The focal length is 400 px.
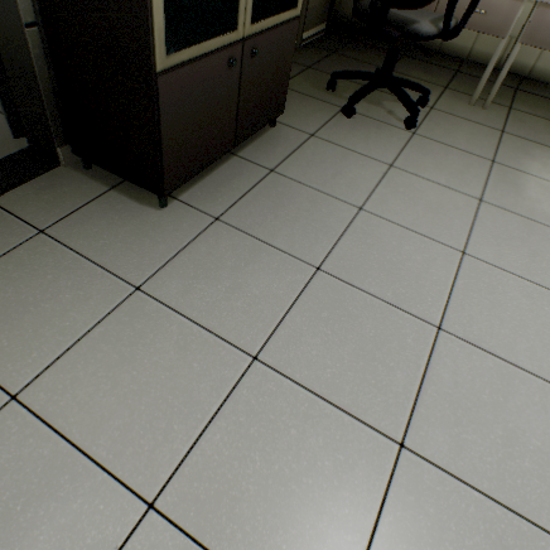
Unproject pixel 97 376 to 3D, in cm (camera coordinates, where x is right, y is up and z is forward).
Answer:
(-54, -30, 121)

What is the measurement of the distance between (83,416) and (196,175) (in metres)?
1.23

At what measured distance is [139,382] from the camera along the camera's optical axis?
1.21 metres

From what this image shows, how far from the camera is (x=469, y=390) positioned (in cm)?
138

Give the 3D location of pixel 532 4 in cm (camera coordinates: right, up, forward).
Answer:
(197, 208, 309)

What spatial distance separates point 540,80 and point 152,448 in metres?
3.97

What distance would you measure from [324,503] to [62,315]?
0.99 m

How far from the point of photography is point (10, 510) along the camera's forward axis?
3.14 feet

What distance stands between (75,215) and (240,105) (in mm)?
903

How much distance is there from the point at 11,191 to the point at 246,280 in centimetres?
112

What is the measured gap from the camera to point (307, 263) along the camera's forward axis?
167cm

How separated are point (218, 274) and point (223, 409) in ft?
1.76

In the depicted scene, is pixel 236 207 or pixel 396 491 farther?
pixel 236 207

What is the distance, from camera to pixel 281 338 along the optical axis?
1400 mm

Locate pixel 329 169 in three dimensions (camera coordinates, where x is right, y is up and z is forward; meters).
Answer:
(0.29, 0.58, 2.18)

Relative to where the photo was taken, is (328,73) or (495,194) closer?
(495,194)

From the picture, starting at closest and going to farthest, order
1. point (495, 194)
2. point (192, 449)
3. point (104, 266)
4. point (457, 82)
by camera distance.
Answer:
point (192, 449)
point (104, 266)
point (495, 194)
point (457, 82)

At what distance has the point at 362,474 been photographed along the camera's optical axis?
1.14 m

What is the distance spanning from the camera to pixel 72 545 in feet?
3.06

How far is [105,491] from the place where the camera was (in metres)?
1.01

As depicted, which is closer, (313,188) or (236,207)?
(236,207)

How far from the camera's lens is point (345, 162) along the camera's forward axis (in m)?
2.25

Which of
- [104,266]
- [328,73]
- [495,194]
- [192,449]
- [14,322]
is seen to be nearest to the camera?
[192,449]
